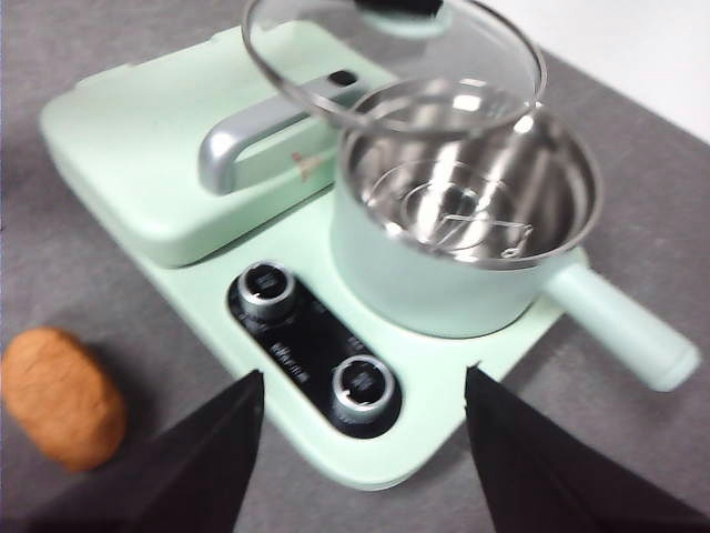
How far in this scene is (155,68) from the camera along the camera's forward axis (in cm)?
39.8

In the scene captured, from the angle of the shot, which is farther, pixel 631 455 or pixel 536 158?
pixel 631 455

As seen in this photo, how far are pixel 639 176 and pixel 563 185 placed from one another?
0.278 meters

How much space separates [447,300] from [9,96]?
47.2cm

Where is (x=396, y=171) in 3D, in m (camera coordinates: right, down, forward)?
(0.023, -0.066, 0.351)

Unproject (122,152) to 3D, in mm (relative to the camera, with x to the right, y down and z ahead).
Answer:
(-162, -75, 337)

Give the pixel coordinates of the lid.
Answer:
[477, 67]

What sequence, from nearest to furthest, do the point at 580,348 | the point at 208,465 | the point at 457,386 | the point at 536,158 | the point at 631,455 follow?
the point at 208,465
the point at 457,386
the point at 536,158
the point at 631,455
the point at 580,348

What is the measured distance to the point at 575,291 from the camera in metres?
0.284

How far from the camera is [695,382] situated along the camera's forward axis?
1.291 ft

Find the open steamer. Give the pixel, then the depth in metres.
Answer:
(466, 222), 0.354 metres

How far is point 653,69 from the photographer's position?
59.3cm

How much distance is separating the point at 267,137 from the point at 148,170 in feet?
0.266

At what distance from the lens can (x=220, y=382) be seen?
344 mm

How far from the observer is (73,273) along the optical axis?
0.378 metres

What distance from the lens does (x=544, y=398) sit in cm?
36.9

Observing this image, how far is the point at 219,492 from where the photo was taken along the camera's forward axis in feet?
0.304

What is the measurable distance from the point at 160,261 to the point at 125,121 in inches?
4.37

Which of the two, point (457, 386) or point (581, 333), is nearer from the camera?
point (457, 386)
